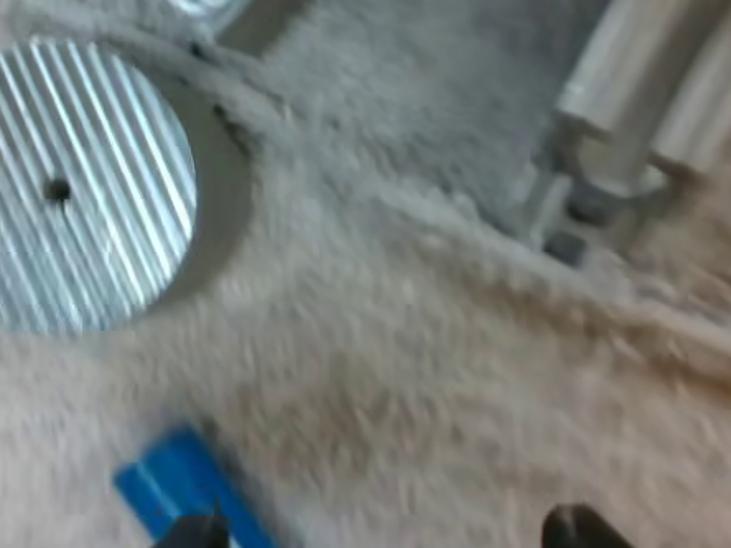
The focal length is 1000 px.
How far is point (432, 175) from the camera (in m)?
0.181
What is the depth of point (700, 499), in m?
0.181
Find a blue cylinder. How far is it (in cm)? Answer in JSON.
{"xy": [175, 479], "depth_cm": 18.7}
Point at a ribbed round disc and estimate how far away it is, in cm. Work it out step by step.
Position in the image: (61, 196)
Endpoints: (1, 53), (124, 319)
Size in pixels = √((124 - 1)² + (319 - 53)²) = 293 px
Real size ≈ 4.8 cm
Depth = focal length × real size / size in pixels = 1000 × 4.8 / 293 = 16.4 cm
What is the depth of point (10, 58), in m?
0.164
